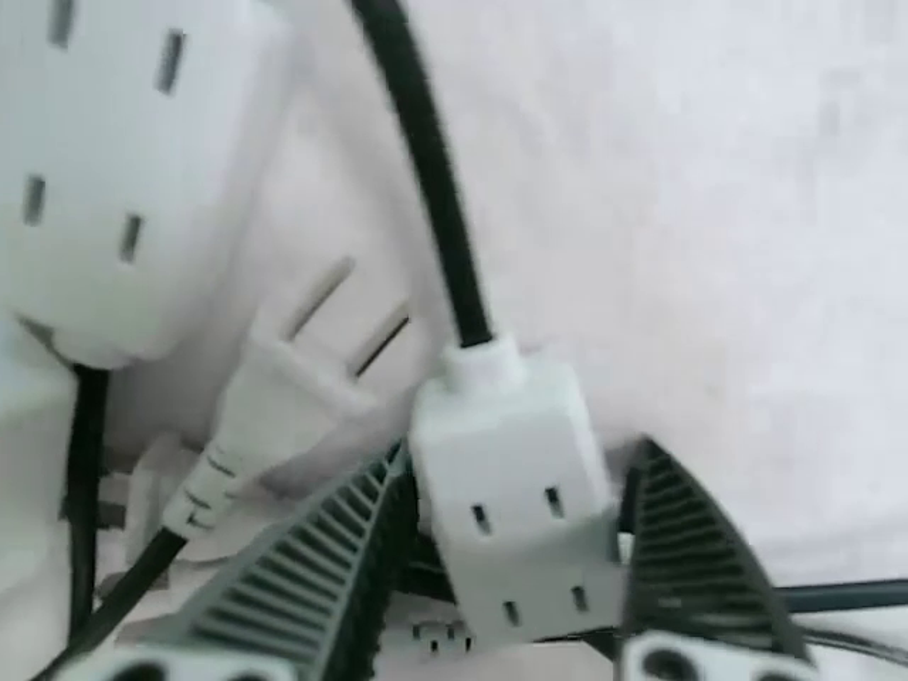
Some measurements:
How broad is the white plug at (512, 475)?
3.0 centimeters

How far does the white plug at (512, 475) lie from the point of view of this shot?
10.5 centimeters

